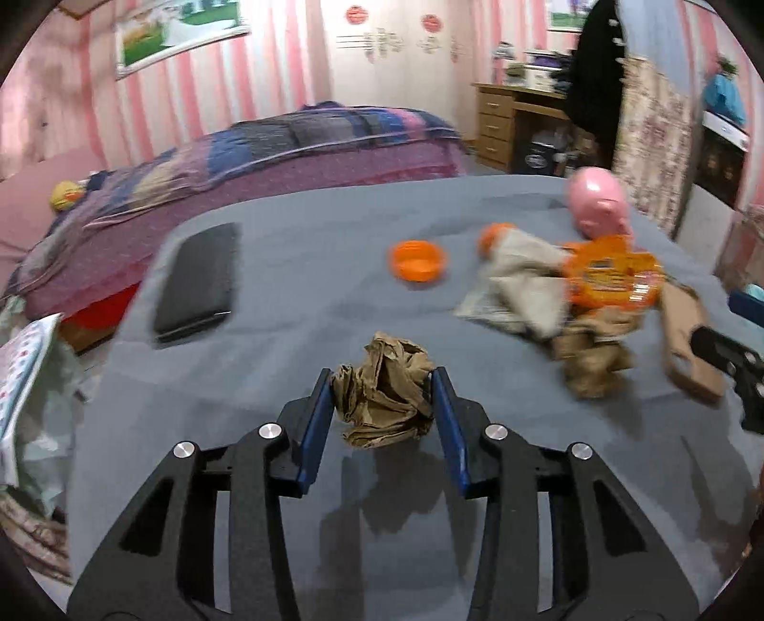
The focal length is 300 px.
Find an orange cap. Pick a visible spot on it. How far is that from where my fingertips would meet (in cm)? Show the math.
Where the fingertips would meet: pixel (381, 380), depth ~ 13.1 cm
Orange cap: pixel (418, 259), depth ~ 24.1 cm
Forward = object depth - fingertip depth = 24.1 - 13.1 = 11.0 cm
Right of the fingertips ~ 3.0 cm
Down from the fingertips ~ -7.1 cm
Total distance = sqrt(forward**2 + right**2 + down**2) = sqrt(11.0**2 + 3.0**2 + (-7.1)**2) = 13.4 cm
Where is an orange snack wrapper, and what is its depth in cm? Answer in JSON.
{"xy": [612, 281], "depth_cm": 18.5}
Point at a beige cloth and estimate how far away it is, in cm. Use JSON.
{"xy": [525, 281], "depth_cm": 18.9}
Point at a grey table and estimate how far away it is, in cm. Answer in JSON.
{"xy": [310, 306], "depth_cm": 21.4}
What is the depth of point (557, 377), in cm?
15.4
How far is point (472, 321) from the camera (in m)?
0.195
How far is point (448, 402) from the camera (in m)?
0.091
